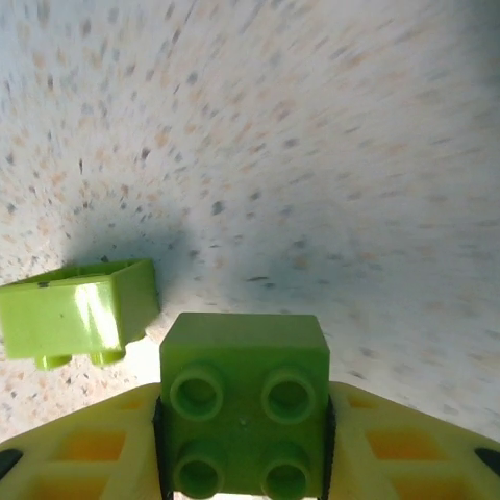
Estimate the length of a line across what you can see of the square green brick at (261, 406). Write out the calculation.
Actual size ≈ 3.2 cm
Edges: (163, 405), (326, 407)
Apparent size = √((326 − 163)² + (407 − 405)²) = 163 px
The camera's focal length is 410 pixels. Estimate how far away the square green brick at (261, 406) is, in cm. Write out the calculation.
Distance = focal length × actual size / apparent size = 410 × 3.2 / 163 = 8.0 cm
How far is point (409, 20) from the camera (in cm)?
11.2
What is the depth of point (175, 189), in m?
0.12
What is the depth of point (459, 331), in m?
0.12
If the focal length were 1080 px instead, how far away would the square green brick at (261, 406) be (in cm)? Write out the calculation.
Distance = focal length × actual size / apparent size = 1080 × 3.2 / 163 = 21.2 cm
